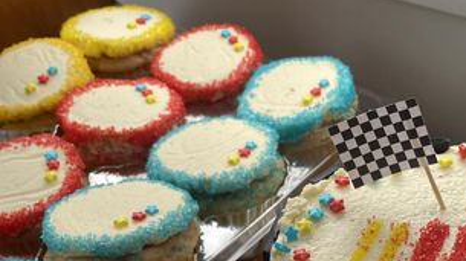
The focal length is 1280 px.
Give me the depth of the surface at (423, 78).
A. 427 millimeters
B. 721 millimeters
B
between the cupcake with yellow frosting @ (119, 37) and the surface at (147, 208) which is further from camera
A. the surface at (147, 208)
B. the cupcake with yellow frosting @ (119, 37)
B
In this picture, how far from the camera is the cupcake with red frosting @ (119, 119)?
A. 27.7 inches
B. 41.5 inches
A
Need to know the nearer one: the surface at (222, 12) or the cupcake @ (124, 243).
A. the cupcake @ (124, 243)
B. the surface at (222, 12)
A
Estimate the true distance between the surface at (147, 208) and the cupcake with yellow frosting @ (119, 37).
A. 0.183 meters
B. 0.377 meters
A
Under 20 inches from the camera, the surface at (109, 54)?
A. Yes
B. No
B
